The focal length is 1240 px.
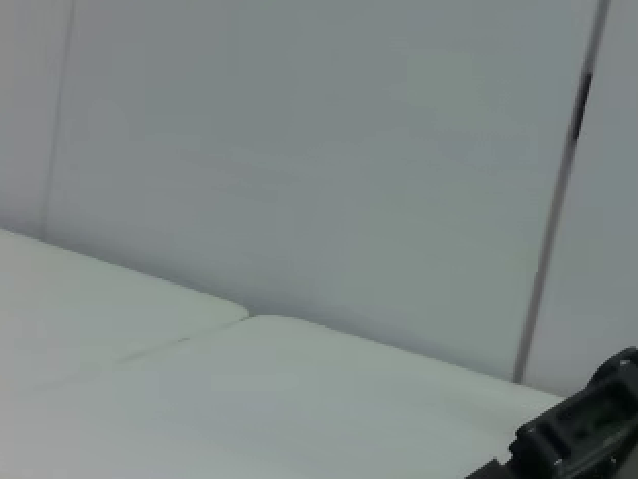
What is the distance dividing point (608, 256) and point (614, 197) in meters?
0.038

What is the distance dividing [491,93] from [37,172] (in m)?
0.375

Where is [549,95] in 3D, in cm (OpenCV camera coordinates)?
(14.7, -9.2, 80.6)

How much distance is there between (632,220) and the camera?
0.794m

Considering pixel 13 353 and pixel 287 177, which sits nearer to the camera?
pixel 13 353

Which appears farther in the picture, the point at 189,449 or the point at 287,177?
the point at 287,177

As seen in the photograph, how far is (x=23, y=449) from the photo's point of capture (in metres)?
0.562

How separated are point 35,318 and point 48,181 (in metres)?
0.235

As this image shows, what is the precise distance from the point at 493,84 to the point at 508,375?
0.192 m

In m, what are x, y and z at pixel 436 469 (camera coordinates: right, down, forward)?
(0.059, 0.117, 0.635)

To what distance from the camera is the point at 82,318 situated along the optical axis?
788 mm

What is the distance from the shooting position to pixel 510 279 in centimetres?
83.0

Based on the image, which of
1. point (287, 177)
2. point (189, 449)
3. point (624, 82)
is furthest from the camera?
point (287, 177)

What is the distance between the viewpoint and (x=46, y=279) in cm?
86.2

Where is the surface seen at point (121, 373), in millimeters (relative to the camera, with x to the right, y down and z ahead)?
(-111, 75, 693)

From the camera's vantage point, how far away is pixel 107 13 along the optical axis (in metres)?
0.936

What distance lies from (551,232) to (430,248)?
3.26 inches

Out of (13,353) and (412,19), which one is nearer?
(13,353)

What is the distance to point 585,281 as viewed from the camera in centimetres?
81.1

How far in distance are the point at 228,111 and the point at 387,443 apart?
0.330 meters

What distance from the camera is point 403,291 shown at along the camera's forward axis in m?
0.862

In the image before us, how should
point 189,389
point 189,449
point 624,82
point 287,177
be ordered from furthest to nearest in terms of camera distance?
point 287,177
point 624,82
point 189,389
point 189,449

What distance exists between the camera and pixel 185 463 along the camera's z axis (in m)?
0.582
